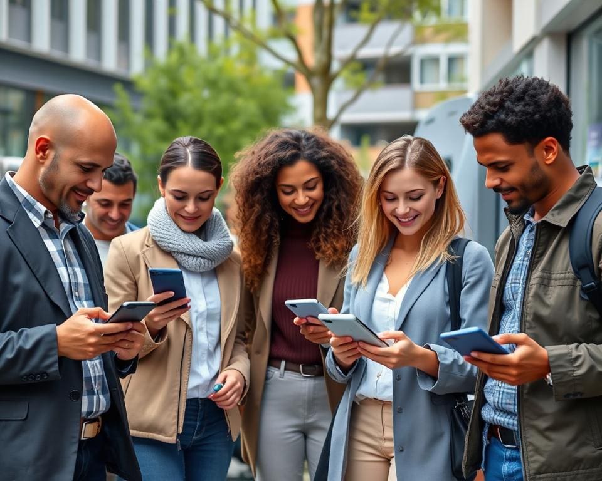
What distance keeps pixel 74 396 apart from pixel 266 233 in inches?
59.4

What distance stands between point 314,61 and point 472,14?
8.85ft

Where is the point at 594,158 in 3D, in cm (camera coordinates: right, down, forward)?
(238, -66, 619)

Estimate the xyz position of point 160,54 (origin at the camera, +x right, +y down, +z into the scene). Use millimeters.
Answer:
(-5506, -7304, 30062)

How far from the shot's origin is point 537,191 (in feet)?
9.08

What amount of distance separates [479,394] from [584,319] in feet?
1.98

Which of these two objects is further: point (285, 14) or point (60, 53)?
point (60, 53)

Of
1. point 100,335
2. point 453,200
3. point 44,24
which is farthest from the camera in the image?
point 44,24

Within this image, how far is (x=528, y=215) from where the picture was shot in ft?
9.59

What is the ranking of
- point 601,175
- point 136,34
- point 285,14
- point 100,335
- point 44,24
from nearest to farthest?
point 100,335 → point 601,175 → point 285,14 → point 44,24 → point 136,34

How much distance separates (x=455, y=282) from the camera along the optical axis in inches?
129

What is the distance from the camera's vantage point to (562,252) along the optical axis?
2656 mm

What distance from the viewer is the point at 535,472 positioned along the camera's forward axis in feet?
8.57

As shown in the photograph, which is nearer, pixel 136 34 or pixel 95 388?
pixel 95 388

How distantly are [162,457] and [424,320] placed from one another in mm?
1423

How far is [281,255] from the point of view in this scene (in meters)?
4.12

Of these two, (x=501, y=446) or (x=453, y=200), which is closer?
(x=501, y=446)

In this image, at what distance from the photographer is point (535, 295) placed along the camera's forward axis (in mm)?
2656

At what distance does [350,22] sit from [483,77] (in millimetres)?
31728

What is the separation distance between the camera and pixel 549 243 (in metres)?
2.72

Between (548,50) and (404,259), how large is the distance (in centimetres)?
405

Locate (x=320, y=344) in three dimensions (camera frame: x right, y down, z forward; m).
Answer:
(0.10, 0.50, 3.72)

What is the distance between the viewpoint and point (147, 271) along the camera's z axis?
376 cm
